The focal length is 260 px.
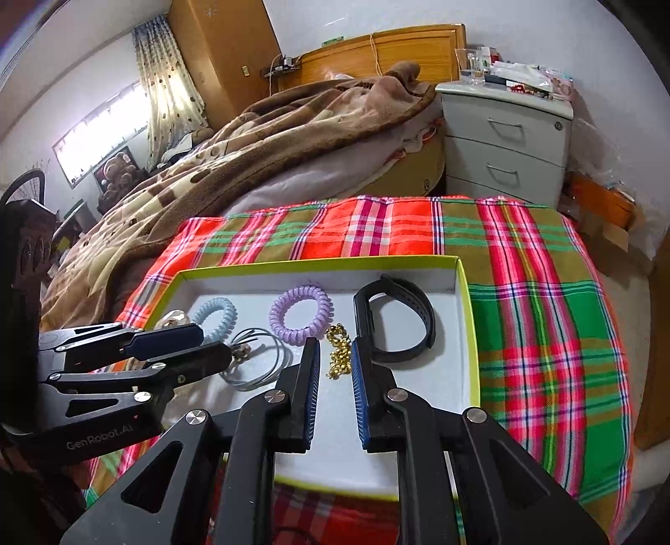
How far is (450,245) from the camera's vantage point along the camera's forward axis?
8.35 inches

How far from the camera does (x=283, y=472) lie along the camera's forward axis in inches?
4.92

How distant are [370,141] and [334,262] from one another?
466 millimetres

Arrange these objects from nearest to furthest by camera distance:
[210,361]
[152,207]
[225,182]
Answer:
[210,361]
[225,182]
[152,207]

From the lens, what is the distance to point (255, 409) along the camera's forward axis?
2.75 inches

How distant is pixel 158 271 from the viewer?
12.76 inches

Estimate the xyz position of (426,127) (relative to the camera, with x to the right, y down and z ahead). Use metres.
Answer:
(0.290, -0.481, 0.666)

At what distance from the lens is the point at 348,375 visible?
162mm

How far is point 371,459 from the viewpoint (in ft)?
0.400

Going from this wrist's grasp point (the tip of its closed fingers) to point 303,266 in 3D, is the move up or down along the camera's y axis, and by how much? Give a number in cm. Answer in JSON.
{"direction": "up", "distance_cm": 4.9}

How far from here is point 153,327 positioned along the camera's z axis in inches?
8.43

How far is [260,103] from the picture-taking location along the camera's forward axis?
1065 mm

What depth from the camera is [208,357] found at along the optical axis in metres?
0.130

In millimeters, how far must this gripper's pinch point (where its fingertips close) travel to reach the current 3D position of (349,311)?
69

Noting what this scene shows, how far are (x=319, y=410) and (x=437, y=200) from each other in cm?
23.8

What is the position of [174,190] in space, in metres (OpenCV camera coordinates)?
(-0.523, -0.299, 0.697)

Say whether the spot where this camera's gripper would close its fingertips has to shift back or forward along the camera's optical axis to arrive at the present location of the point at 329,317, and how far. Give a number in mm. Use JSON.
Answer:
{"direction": "forward", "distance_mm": 65}

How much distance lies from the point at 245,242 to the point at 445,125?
68.7 cm

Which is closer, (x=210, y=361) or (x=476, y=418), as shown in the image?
(x=476, y=418)

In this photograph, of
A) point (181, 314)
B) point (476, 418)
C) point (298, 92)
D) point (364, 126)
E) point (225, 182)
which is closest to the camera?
point (476, 418)

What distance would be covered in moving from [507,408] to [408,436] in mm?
108

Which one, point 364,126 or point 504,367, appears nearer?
point 504,367

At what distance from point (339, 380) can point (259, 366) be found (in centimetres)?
6.4

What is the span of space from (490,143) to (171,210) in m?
0.822

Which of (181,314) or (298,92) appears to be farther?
(298,92)

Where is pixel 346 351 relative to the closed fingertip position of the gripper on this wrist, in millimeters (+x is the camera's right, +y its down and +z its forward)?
(8, 11, 43)

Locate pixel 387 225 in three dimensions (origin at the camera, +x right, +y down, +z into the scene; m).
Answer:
(0.054, -0.055, 0.247)
